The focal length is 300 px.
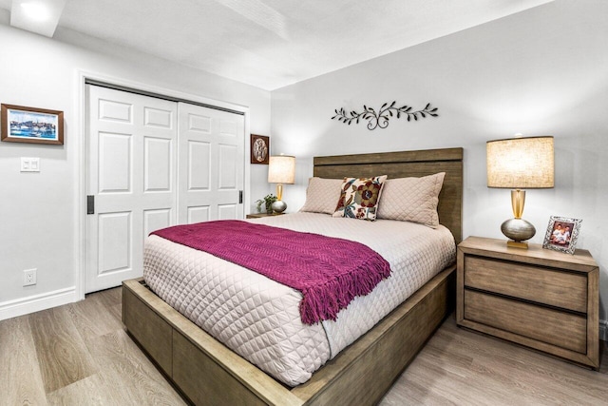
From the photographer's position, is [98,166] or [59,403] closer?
[59,403]

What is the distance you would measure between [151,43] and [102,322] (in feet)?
8.37

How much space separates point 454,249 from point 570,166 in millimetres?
1006

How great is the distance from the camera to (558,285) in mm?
1803

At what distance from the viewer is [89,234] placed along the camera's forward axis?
2.82 m

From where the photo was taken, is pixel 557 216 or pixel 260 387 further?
pixel 557 216

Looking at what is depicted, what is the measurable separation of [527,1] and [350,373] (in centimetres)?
281

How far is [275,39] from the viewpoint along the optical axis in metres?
2.82

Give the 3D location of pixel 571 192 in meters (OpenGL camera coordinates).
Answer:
(1.95, 0.08, -2.17)

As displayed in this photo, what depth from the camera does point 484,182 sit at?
101 inches

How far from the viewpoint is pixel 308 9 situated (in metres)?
2.33

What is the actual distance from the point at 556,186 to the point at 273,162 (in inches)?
110

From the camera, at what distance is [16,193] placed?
7.86 ft

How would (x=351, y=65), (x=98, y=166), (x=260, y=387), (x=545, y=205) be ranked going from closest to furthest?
(x=260, y=387)
(x=545, y=205)
(x=98, y=166)
(x=351, y=65)

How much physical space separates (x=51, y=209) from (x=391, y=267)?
2840 millimetres

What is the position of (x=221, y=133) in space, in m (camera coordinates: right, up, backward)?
(-1.05, 0.89, -3.81)

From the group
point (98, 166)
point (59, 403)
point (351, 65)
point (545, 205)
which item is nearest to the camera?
point (59, 403)

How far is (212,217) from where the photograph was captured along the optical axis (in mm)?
3756

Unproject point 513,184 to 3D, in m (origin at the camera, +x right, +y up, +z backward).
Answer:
(1.42, 0.12, -2.01)

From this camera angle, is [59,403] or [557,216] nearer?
[59,403]

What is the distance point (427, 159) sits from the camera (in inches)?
112

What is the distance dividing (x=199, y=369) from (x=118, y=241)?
2.26 m

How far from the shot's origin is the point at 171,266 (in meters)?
1.67
